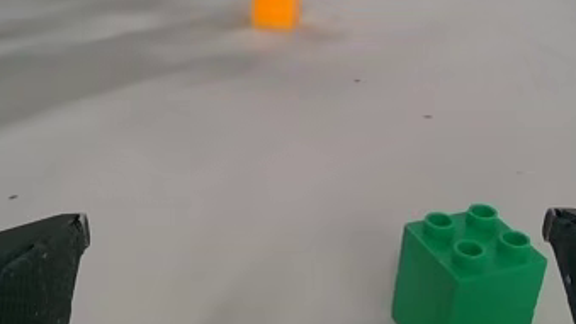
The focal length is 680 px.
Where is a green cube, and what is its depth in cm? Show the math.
Pixel: (471, 273)
Opposite edges: (396, 280), (535, 302)
Size in the image = sqrt((535 - 396)^2 + (302 - 280)^2) = 141 px
True size ≈ 4.4 cm
Distance from the camera = focal length * true size / size in the image = 680 * 4.4 / 141 = 21.2 cm
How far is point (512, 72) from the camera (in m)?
0.449
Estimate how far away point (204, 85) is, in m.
0.408
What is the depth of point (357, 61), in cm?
45.6
